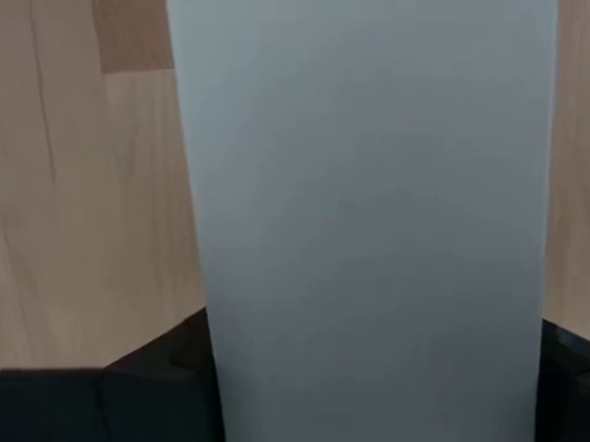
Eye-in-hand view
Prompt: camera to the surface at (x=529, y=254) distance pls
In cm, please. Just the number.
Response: 5.8

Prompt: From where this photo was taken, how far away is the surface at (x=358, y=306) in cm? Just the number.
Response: 6.2

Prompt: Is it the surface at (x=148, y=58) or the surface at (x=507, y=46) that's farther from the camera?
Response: surface at (x=148, y=58)

